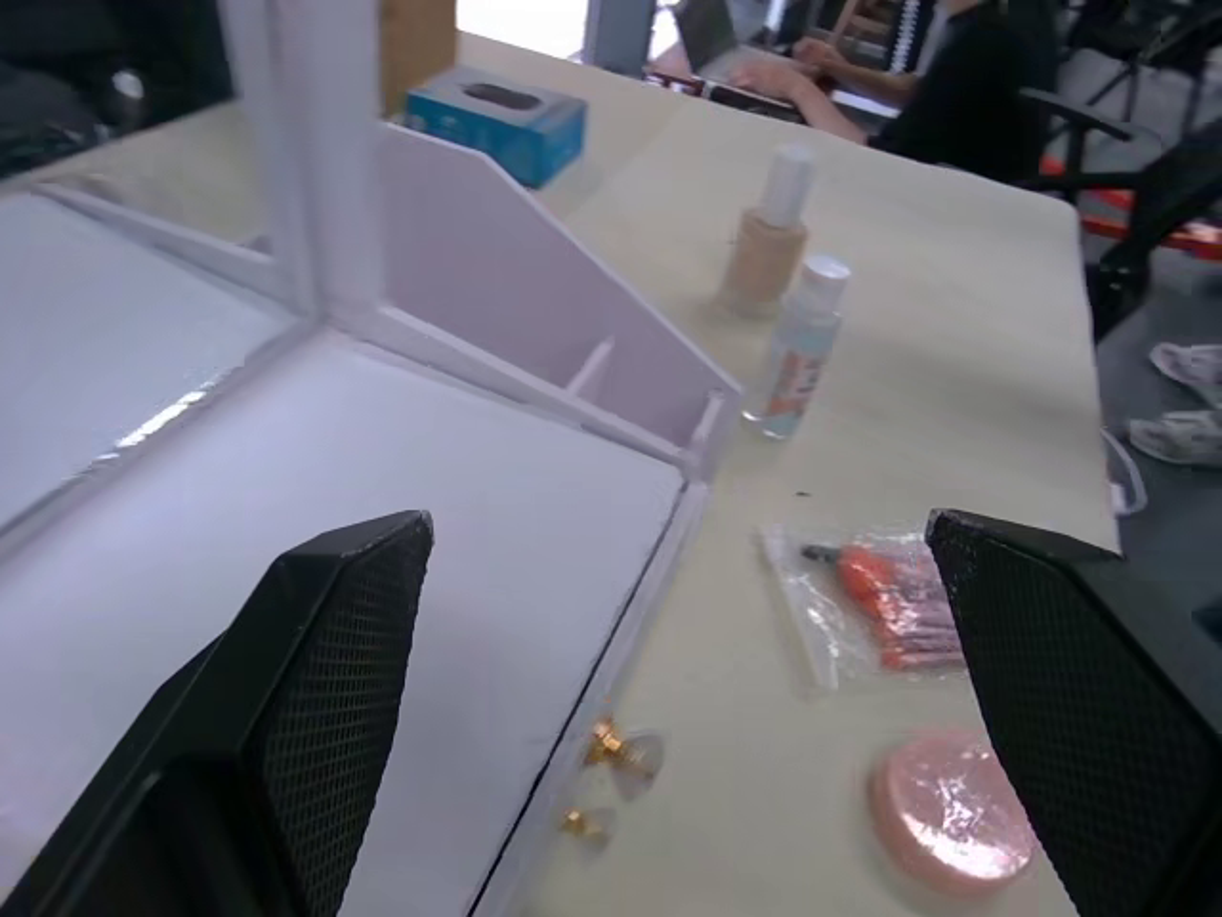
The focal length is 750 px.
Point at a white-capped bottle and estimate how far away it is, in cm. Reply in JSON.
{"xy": [808, 323], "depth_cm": 36.4}
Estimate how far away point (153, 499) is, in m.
0.186
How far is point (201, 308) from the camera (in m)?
0.203
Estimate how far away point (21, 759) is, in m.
0.143
